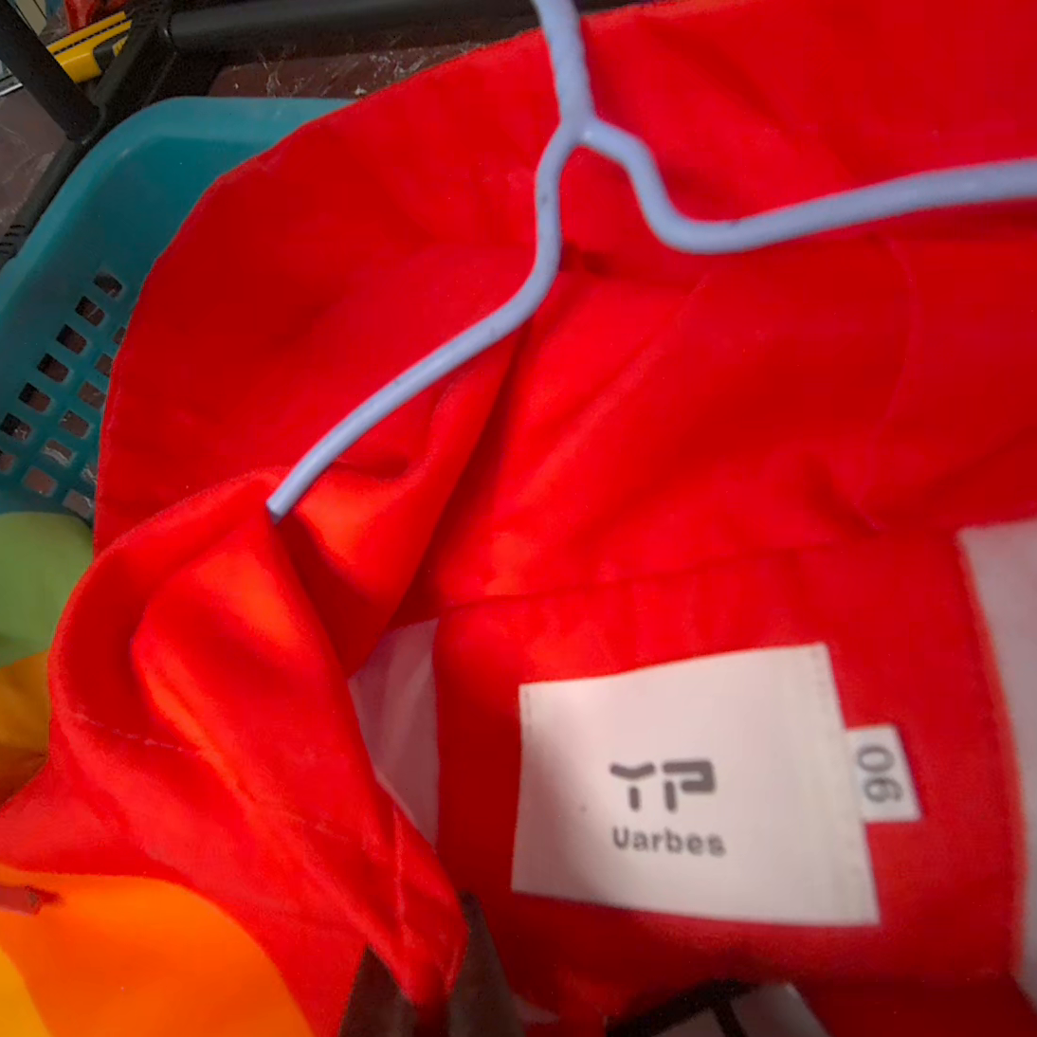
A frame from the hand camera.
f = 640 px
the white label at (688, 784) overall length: 2.0 inches
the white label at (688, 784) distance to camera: 4.0 inches
